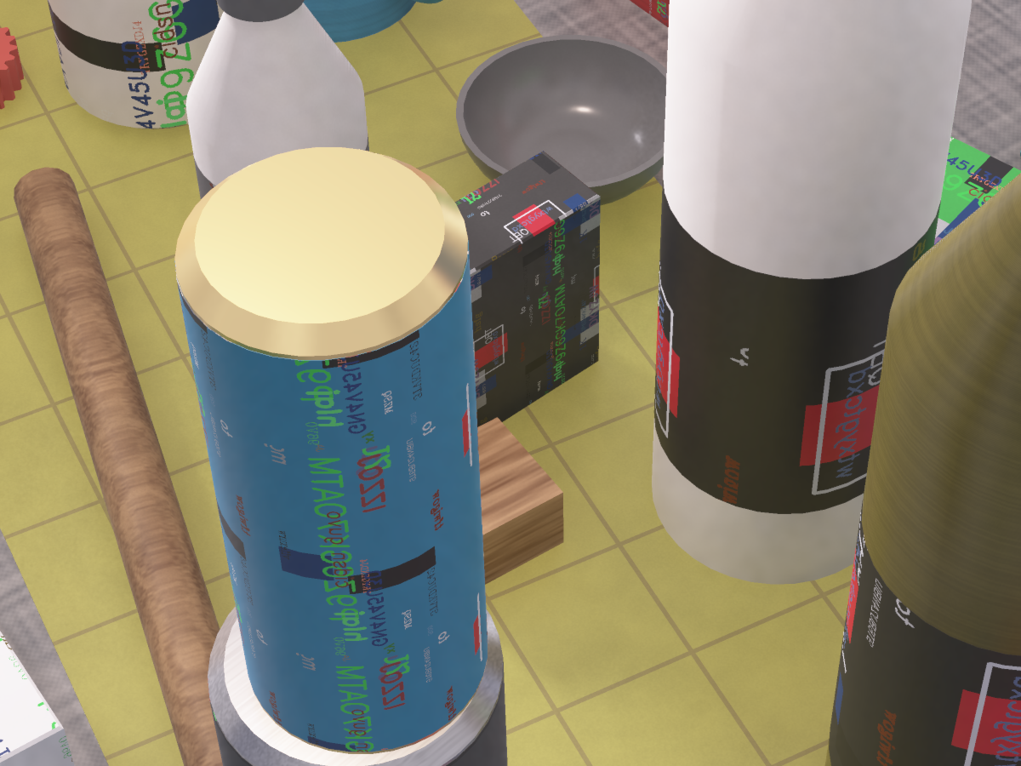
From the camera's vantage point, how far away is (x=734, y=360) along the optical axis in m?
0.76

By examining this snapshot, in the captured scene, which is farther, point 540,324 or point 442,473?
point 540,324

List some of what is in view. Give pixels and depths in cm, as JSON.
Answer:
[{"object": "can", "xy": [342, 440], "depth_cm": 43.0}]

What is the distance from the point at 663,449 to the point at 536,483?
0.152ft

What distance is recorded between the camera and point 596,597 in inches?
33.08

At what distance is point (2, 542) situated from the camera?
0.86m

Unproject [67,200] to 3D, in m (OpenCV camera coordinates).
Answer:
(-0.176, -0.073, 0.946)

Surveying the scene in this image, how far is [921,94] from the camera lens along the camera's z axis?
0.68m

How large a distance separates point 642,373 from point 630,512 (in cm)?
6.8

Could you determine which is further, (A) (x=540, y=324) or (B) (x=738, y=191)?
(A) (x=540, y=324)

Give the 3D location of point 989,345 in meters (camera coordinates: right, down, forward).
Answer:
(0.116, -0.009, 0.573)

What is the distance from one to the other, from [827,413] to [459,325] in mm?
362

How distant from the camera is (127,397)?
0.88 meters

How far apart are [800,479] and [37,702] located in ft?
1.02

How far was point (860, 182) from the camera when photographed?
698 mm

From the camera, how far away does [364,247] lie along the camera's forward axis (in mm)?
424

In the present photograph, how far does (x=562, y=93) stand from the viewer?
1001 mm

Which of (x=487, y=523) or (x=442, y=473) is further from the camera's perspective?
(x=487, y=523)
